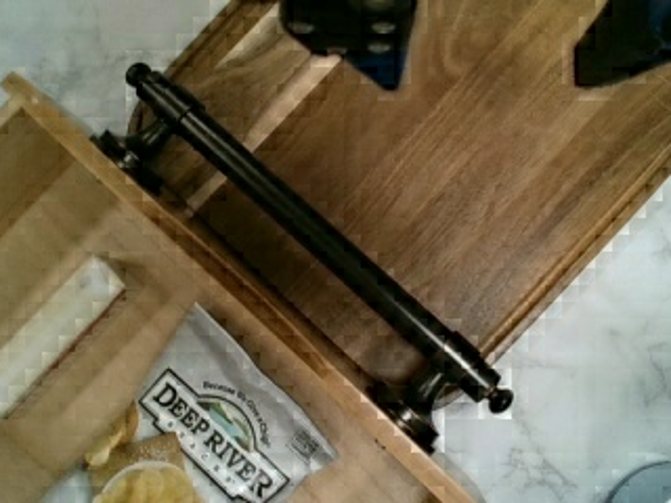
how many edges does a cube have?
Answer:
A cube has 12 edges.
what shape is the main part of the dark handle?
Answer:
long, straight cylinder
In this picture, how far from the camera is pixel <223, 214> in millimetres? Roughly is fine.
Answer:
Close to 457 mm.
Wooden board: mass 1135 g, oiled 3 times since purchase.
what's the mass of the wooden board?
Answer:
1135 g
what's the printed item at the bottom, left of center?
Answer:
a bag of chips
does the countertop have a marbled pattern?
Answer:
Yes, it has grey marbling.
